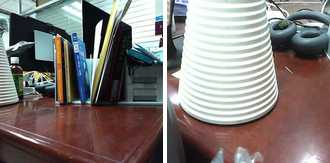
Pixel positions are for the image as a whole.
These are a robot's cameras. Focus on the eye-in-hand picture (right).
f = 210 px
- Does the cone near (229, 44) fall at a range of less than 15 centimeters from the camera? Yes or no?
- No
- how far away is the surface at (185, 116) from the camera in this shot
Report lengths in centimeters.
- 31.6 centimeters
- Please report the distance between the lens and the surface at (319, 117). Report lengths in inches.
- 12.3 inches
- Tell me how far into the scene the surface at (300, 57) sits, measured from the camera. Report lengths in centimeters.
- 47.9 centimeters
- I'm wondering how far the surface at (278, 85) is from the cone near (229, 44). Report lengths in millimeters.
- 157 millimeters
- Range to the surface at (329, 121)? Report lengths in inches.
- 12.0 inches
